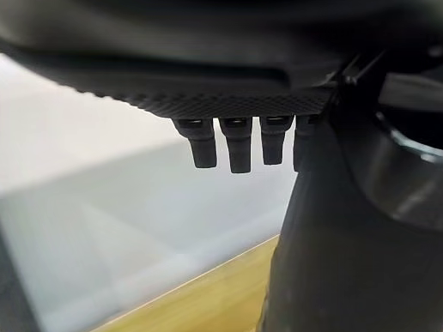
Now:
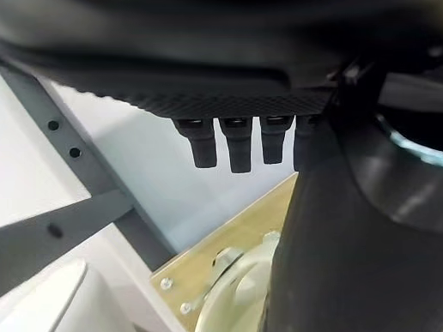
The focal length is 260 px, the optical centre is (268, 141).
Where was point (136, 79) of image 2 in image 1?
on the gripper
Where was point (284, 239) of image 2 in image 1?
on the gripper
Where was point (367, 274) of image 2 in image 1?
on the gripper
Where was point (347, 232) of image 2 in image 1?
on the gripper
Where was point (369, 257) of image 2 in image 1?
on the gripper
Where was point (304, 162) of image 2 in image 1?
on the gripper
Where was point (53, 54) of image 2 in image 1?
on the gripper
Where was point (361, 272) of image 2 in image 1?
on the gripper
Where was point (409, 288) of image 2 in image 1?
on the gripper
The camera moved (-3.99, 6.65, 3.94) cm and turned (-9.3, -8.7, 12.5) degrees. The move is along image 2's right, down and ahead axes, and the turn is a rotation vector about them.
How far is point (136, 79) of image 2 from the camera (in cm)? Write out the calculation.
In image 1: it moves with the camera, so can't triangulate
Depth ~ 6.2 cm
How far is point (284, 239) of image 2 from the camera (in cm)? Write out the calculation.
In image 1: it moves with the camera, so can't triangulate
Depth ~ 7.8 cm
